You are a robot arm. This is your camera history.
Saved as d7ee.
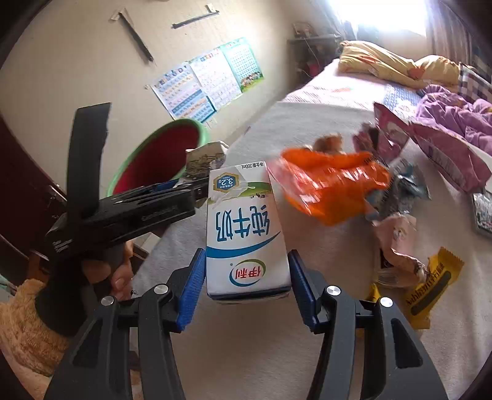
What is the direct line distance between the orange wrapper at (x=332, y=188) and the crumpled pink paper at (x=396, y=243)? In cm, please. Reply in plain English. I get 7.4 centimetres.
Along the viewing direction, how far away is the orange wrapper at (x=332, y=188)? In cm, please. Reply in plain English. Estimated at 12.2 centimetres.
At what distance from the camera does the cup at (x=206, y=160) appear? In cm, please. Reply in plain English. Close to 18.8 centimetres.
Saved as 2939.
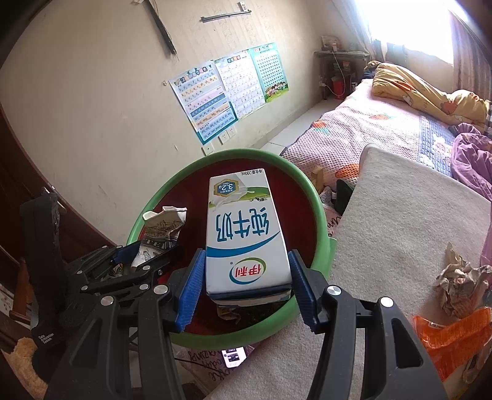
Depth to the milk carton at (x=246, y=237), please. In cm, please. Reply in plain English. 11.8 centimetres, roughly.
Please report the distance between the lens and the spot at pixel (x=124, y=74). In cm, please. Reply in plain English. The spot at pixel (x=124, y=74) sits about 74.0 centimetres away.
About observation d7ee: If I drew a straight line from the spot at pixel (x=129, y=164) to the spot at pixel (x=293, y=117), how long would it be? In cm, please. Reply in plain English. Around 36.8 centimetres.
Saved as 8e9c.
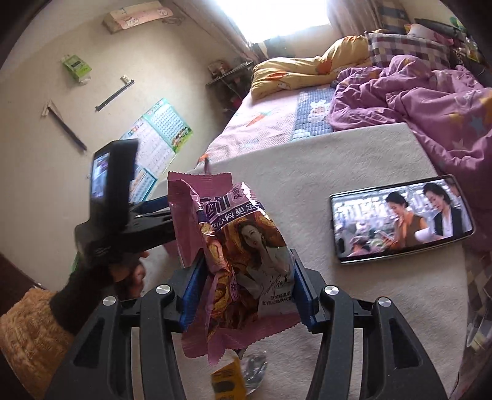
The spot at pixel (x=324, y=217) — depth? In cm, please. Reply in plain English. Looks like 18.1 centimetres.
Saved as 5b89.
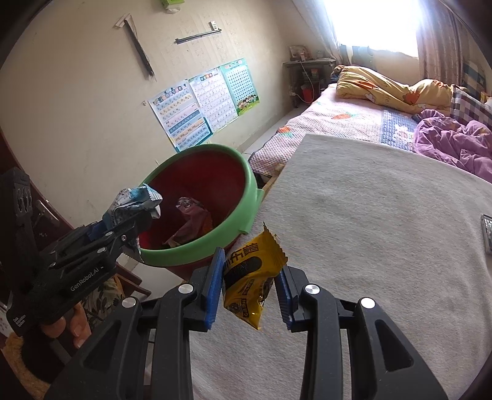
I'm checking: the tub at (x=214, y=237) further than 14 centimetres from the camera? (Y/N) Y
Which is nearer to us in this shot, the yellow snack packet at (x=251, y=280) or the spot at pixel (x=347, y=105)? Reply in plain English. The yellow snack packet at (x=251, y=280) is the nearer one.
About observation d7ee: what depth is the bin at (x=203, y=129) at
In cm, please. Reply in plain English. Close to 30.5 centimetres.
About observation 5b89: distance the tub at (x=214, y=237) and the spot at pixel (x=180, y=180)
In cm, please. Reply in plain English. Best guess: 21.2 centimetres.
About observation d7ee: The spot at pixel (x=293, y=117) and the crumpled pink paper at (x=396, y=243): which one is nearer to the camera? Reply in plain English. The crumpled pink paper at (x=396, y=243) is closer to the camera.
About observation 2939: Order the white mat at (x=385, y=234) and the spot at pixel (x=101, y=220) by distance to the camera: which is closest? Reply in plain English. The nearer one is the white mat at (x=385, y=234).
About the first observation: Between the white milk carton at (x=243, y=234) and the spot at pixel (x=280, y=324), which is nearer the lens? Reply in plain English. That's the white milk carton at (x=243, y=234).
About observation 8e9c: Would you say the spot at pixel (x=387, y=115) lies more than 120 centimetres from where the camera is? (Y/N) N
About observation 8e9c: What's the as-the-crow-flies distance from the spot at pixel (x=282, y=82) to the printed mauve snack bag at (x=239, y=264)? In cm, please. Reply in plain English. Best guess: 153.5 centimetres.
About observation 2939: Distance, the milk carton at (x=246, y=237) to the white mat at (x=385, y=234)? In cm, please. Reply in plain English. That's roughly 16.9 centimetres.
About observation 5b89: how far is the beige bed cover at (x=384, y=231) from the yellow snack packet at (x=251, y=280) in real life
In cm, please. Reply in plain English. My estimate is 19.3 centimetres.
